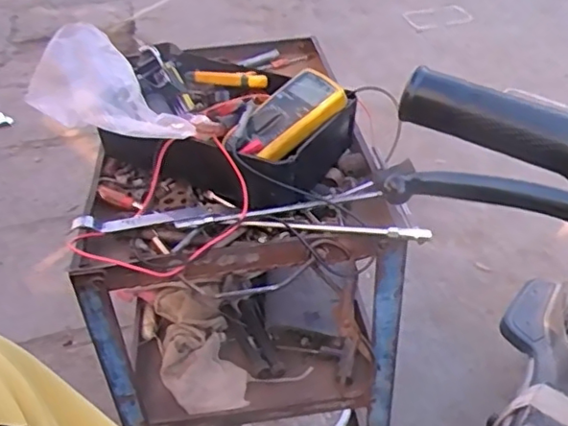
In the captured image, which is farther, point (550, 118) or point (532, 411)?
point (532, 411)

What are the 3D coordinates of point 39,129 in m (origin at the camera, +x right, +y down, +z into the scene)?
(-0.797, -0.274, 1.937)

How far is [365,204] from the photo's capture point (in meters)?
0.755

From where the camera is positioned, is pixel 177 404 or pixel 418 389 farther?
pixel 418 389

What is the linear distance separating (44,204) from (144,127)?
113.4cm

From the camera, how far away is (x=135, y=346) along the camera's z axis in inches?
39.30

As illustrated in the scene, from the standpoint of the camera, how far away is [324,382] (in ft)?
2.933

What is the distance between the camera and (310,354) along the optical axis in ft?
3.166

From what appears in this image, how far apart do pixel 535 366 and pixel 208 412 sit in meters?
0.616

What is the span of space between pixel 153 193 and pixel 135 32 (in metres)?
1.904

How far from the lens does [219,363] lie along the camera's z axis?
0.946 m

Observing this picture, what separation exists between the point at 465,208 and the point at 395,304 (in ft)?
3.973

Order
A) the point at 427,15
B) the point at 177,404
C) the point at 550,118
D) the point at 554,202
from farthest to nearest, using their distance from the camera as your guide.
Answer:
the point at 427,15
the point at 177,404
the point at 550,118
the point at 554,202

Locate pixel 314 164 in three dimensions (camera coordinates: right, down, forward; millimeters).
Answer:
(39, -63, 769)

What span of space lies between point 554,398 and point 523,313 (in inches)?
11.06

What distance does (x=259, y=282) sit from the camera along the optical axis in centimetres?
106.7

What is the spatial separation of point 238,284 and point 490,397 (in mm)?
680

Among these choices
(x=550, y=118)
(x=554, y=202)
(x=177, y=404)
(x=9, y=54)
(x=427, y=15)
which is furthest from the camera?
(x=427, y=15)

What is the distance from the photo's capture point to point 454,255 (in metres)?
1.719

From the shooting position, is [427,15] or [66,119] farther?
[427,15]

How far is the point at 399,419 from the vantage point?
124.7cm

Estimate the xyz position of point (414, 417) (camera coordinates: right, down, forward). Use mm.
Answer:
(279, 436, 1264)

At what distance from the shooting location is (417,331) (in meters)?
1.485
